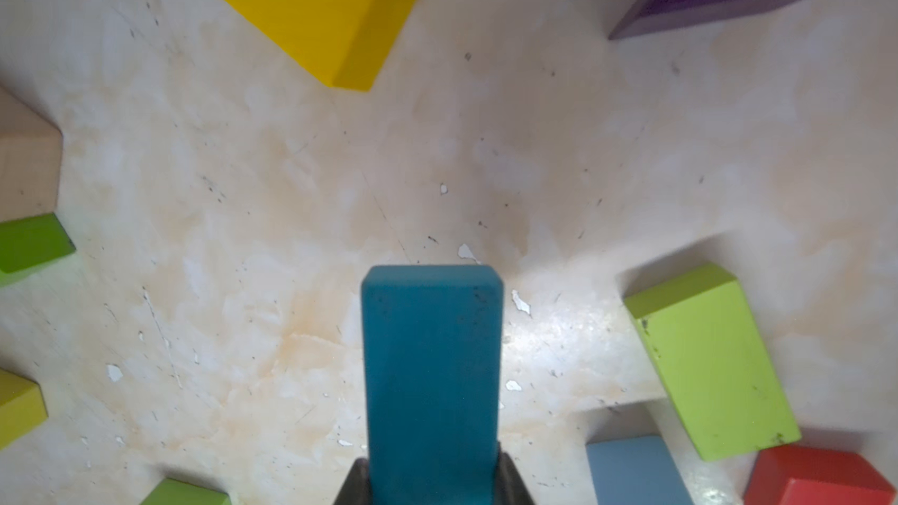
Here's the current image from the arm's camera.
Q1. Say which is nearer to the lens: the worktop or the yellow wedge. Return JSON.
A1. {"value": "yellow wedge"}

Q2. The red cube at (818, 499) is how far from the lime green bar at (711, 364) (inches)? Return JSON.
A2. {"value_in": 2.5}

